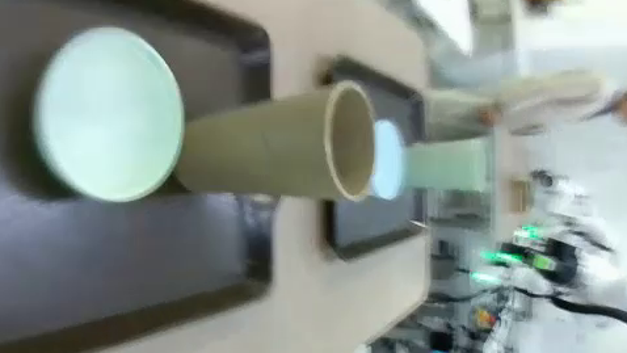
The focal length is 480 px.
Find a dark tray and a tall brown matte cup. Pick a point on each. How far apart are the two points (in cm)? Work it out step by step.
Dark tray: pixel (361, 227), depth ≈ 76.6 cm
Tall brown matte cup: pixel (306, 145), depth ≈ 33.4 cm
Offset across the image ≈ 6.6 cm
Depth offset = 76.6 − 33.4 = 43.2 cm
Total distance = √(offset across the image² + depth offset²) = √(6.6² + 43.2²) = 43.7 cm
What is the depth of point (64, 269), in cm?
31.1
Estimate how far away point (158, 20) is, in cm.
37.7
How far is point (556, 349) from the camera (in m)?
2.32
